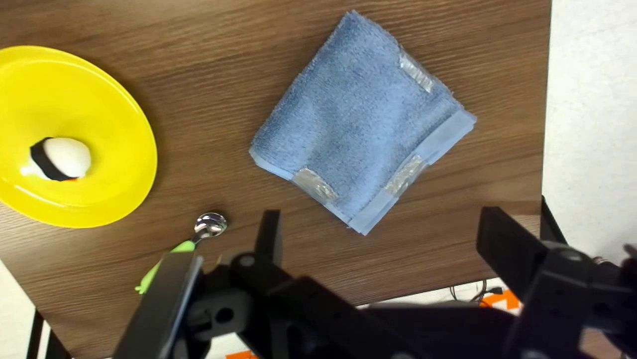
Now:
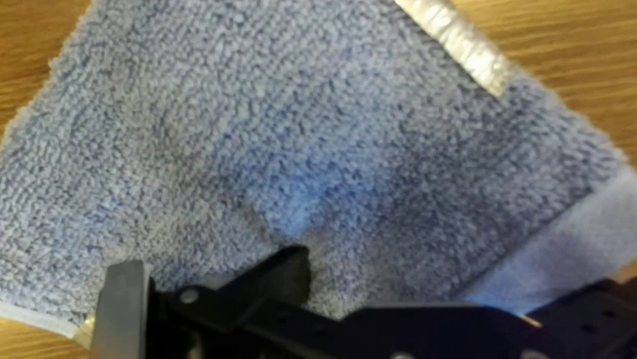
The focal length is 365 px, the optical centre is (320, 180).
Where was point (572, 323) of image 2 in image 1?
on the gripper
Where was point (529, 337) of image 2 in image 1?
on the gripper
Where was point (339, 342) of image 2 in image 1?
on the gripper
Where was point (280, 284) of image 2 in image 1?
on the gripper
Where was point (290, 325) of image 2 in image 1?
on the gripper
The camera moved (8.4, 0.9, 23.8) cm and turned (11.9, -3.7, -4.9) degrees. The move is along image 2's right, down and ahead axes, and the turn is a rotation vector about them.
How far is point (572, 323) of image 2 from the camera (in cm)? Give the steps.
Same point in image 1: it moves with the camera, so can't triangulate
Depth by eye ≈ 8.2 cm
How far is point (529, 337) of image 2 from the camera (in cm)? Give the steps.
Same point in image 1: it moves with the camera, so can't triangulate
Depth by eye ≈ 7.4 cm
